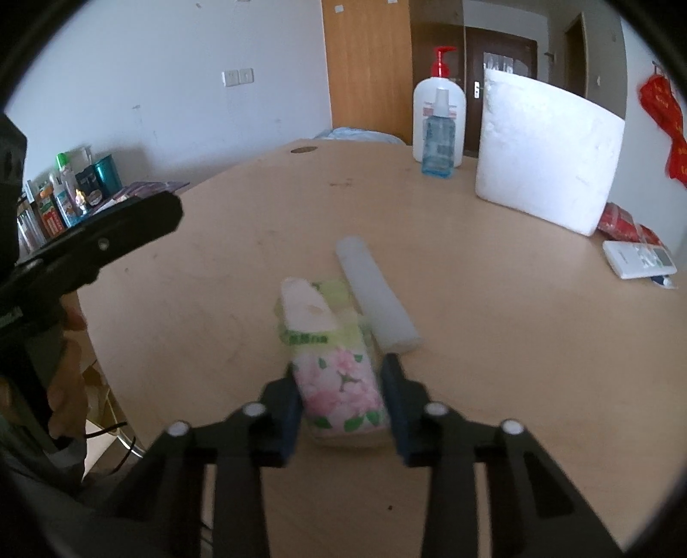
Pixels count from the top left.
> Find which of the point at [426, 371] and the point at [347, 88] lies farther from the camera.
the point at [347, 88]
> If I'm looking through this camera, how far away is the point at [182, 383]? [centimetres]
12.7 cm
> What's farther from the viewpoint: the point at [462, 85] or the point at [246, 365]?
the point at [462, 85]
> How distant is the point at [426, 371] from the point at [182, 383]? [centimetres]
13.8 cm
> Is the point at [454, 284] nearer to the camera than the point at [268, 408], or the other way round?
the point at [268, 408]
